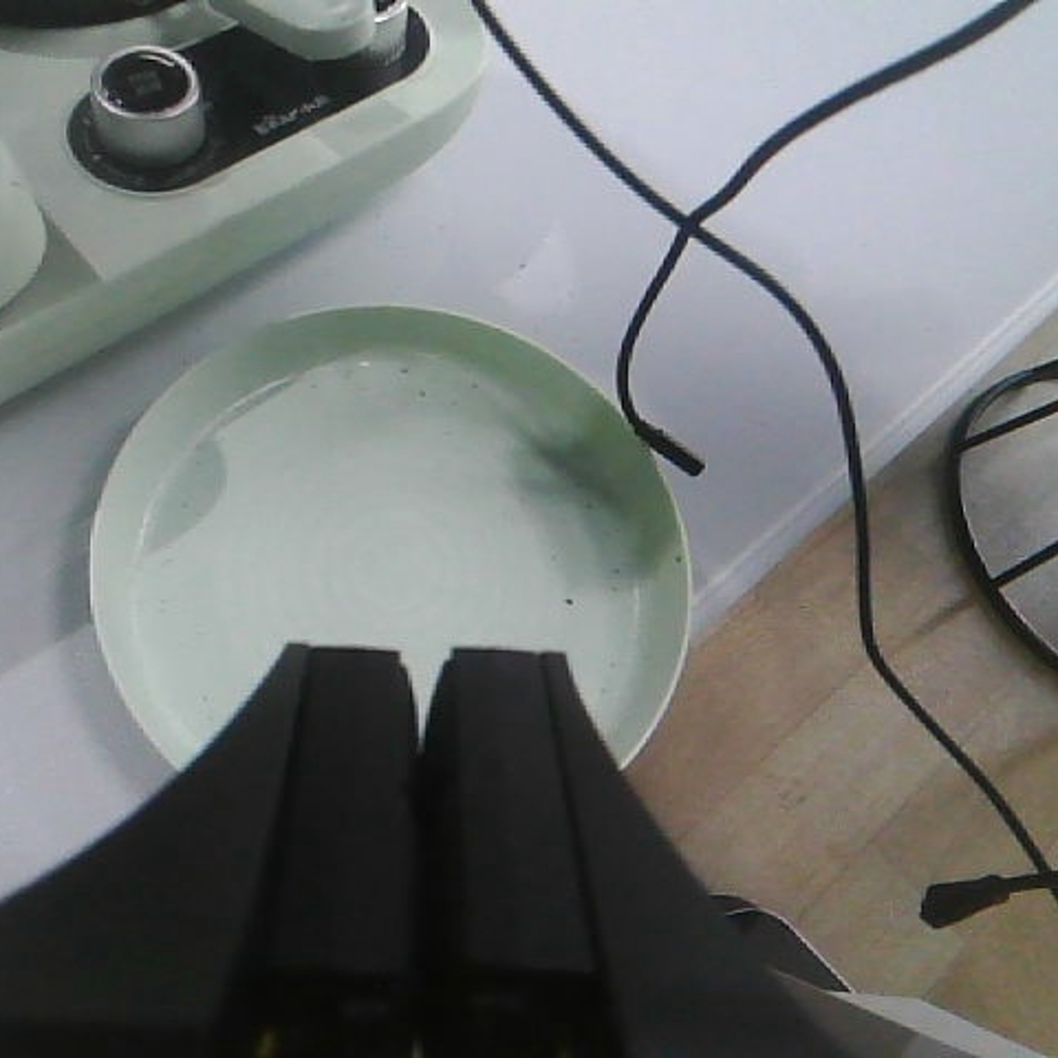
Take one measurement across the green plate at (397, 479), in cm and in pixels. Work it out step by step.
True span ≈ 18.5 cm
Edges: (93, 538), (681, 532)
Span in pixels = sqrt((681 - 93)^2 + (538 - 532)^2) = 588 px
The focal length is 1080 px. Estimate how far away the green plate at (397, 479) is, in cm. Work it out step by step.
Distance = focal length * true span / span in pixels = 1080 * 18.5 / 588 = 34.0 cm
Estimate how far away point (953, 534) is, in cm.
133.4
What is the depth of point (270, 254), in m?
0.379
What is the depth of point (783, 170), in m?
0.466
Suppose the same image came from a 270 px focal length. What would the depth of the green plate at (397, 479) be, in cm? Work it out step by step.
Distance = focal length * true span / span in pixels = 270 * 18.5 / 588 = 8.5 cm
